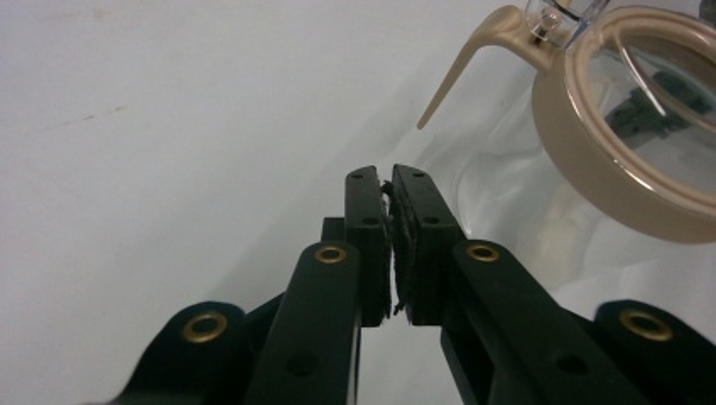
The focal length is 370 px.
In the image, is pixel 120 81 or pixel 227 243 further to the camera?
pixel 120 81

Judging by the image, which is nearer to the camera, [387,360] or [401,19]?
[387,360]

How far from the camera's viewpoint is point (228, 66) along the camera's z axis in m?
0.21

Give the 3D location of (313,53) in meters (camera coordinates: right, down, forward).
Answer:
(-0.027, -0.091, 0.222)

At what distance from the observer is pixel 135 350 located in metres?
0.14

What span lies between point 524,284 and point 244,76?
0.19m

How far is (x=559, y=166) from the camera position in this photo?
10.8 centimetres

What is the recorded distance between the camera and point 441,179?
197mm

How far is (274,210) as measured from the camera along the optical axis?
0.18m

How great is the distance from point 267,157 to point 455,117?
0.363ft

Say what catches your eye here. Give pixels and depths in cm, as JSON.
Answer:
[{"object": "jar", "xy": [617, 144], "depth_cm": 9.8}]

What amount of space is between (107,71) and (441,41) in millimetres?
200

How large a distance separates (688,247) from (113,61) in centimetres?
33.3

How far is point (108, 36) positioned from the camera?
207 millimetres

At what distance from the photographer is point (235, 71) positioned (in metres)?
0.21

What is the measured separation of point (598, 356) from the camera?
5.1 centimetres

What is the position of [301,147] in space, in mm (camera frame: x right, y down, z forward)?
(-30, -29, 193)

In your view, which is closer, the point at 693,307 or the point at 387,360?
the point at 387,360
